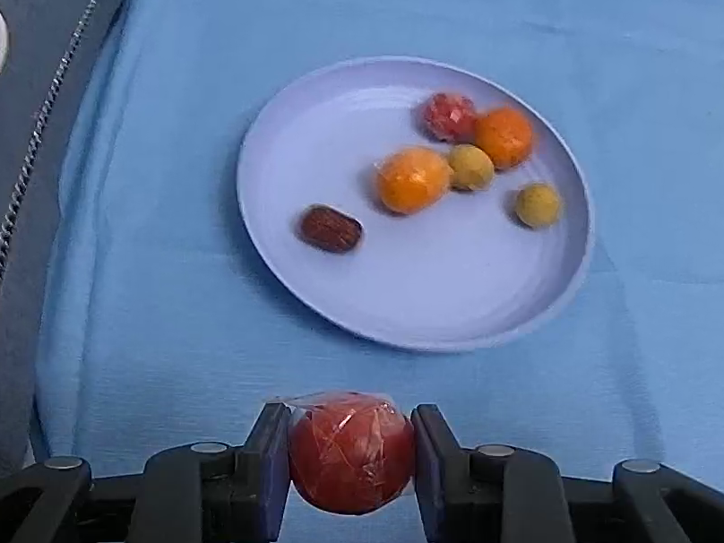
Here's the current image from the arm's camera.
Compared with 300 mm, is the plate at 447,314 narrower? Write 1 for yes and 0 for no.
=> 1
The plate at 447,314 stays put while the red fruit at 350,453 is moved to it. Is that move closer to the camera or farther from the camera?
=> farther
